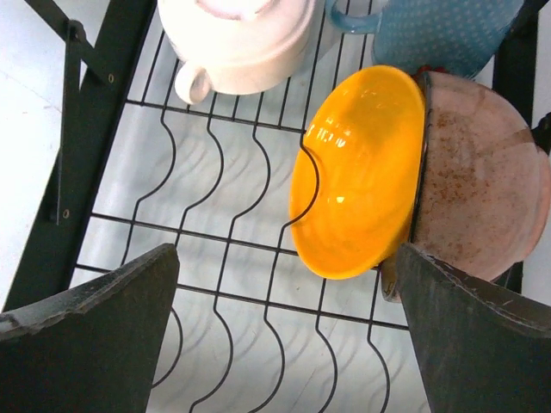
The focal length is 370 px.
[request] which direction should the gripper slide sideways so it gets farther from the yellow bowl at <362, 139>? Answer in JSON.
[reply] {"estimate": "left"}
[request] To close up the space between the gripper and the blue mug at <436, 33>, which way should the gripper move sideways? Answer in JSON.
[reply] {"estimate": "right"}
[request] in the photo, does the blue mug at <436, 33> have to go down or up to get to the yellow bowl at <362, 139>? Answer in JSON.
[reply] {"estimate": "down"}
